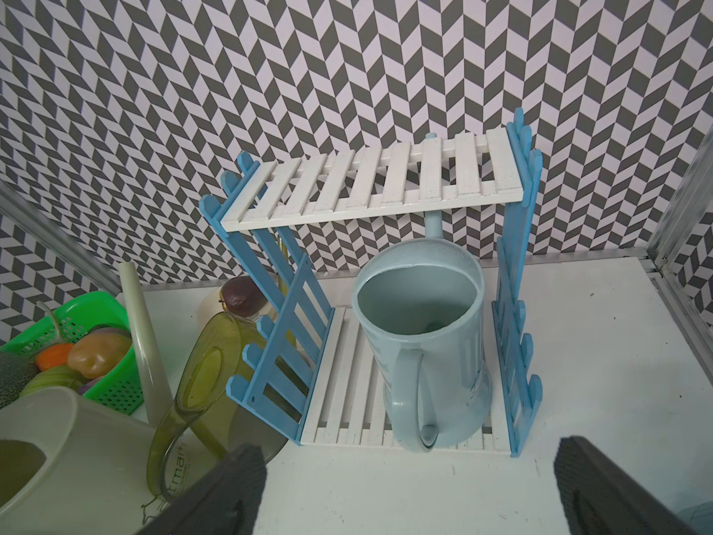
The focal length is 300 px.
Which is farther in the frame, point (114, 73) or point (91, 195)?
point (91, 195)

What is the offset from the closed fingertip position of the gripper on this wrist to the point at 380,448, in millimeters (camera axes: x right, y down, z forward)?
(21, 167, 291)

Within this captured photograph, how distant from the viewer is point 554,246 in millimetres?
505

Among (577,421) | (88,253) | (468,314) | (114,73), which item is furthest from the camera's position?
(88,253)

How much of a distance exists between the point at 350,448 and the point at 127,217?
57.4 centimetres

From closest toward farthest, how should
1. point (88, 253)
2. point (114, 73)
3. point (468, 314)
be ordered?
1. point (468, 314)
2. point (114, 73)
3. point (88, 253)

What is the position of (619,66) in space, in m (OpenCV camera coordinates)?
(0.302, -0.216, 0.328)

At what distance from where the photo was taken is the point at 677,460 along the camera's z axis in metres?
0.303

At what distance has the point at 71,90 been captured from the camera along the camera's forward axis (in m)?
0.455

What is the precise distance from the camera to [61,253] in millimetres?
675

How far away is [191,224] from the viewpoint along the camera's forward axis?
601 mm

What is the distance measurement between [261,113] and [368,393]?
404 mm

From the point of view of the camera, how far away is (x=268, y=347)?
14.07 inches

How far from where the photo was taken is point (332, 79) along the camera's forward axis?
0.392 metres

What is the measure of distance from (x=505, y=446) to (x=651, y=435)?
0.168 metres

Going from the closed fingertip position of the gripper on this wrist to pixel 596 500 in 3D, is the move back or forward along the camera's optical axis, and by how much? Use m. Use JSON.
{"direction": "back", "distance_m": 0.028}

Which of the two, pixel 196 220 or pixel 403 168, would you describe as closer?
pixel 403 168

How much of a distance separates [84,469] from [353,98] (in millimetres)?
472

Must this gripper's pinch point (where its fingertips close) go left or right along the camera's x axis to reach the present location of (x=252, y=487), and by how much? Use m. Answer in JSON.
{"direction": "left", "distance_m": 0.043}

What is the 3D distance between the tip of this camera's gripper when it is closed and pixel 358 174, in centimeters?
23.1

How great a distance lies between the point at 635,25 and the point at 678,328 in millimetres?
389

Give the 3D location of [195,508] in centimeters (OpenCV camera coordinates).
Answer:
(-3.8, 5.3, 7.2)

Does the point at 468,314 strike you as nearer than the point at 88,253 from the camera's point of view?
Yes

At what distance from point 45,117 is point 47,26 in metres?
0.141

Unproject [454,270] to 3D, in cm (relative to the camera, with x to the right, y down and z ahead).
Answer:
(8.0, 0.2, 23.7)

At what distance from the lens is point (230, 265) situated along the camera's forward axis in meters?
0.664

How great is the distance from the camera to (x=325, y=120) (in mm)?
430
